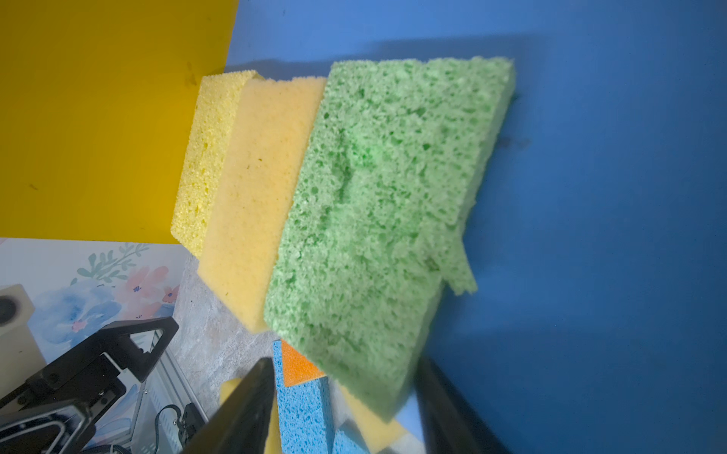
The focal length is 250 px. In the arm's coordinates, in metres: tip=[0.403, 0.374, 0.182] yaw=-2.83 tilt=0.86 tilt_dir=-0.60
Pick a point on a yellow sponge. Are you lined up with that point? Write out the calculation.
Yellow sponge: pixel (218, 98)
Where the gripper would land if it went straight down: (344, 370)
Offset right in the picture ≈ -0.106 m
Offset up in the picture ≈ 0.149 m
Picture right, in the arm's axes = (cos(yaw), sin(yaw)) = (cos(-2.83), sin(-2.83)) = (-0.952, -0.307)
Picture up, in the arm's axes = (-sin(yaw), cos(yaw)) = (0.307, -0.952)
Move = offset right × picture right + offset up × picture up = -0.106 × (-0.952, -0.307) + 0.149 × (0.307, -0.952) = (0.147, -0.109) m
Goal = tip + move = (0.403, 0.374) + (0.147, -0.109) = (0.550, 0.265) m
Length of the move = √(0.147² + (-0.109)²) = 0.183 m
Lined up (within 0.02 m)? 0.183 ≥ 0.02, so no
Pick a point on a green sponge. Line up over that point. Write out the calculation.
Green sponge: pixel (410, 117)
Where the gripper would land if it went straight down: (344, 370)
Offset right in the picture ≈ 0.031 m
Offset up in the picture ≈ 0.084 m
Picture right, in the arm's axes = (cos(yaw), sin(yaw)) = (cos(-2.83), sin(-2.83)) = (-0.952, -0.307)
Picture up, in the arm's axes = (-sin(yaw), cos(yaw)) = (0.307, -0.952)
Move = offset right × picture right + offset up × picture up = 0.031 × (-0.952, -0.307) + 0.084 × (0.307, -0.952) = (-0.004, -0.089) m
Goal = tip + move = (0.403, 0.374) + (-0.004, -0.089) = (0.399, 0.285) m
Length of the move = √((-0.004)² + (-0.089)²) = 0.089 m
Lined up before the move (within 0.02 m)? 0.089 ≥ 0.02, so no
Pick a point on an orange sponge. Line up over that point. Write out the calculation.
Orange sponge: pixel (301, 371)
Where the gripper would land if it went straight down: (344, 370)
Offset right in the picture ≈ -0.142 m
Offset up in the picture ≈ -0.059 m
Picture right, in the arm's axes = (cos(yaw), sin(yaw)) = (cos(-2.83), sin(-2.83)) = (-0.952, -0.307)
Picture up, in the arm's axes = (-sin(yaw), cos(yaw)) = (0.307, -0.952)
Move = offset right × picture right + offset up × picture up = -0.142 × (-0.952, -0.307) + (-0.059) × (0.307, -0.952) = (0.117, 0.100) m
Goal = tip + move = (0.403, 0.374) + (0.117, 0.100) = (0.520, 0.474) m
Length of the move = √(0.117² + 0.100²) = 0.154 m
Lined up before the move (within 0.02 m)? 0.154 ≥ 0.02, so no
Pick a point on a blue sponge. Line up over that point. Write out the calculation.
Blue sponge: pixel (304, 401)
Where the gripper would land if it went straight down: (344, 370)
Offset right in the picture ≈ -0.163 m
Offset up in the picture ≈ -0.101 m
Picture right, in the arm's axes = (cos(yaw), sin(yaw)) = (cos(-2.83), sin(-2.83)) = (-0.952, -0.307)
Picture up, in the arm's axes = (-sin(yaw), cos(yaw)) = (0.307, -0.952)
Move = offset right × picture right + offset up × picture up = -0.163 × (-0.952, -0.307) + (-0.101) × (0.307, -0.952) = (0.124, 0.146) m
Goal = tip + move = (0.403, 0.374) + (0.124, 0.146) = (0.527, 0.520) m
Length of the move = √(0.124² + 0.146²) = 0.192 m
Lined up before the move (within 0.02 m)? 0.192 ≥ 0.02, so no
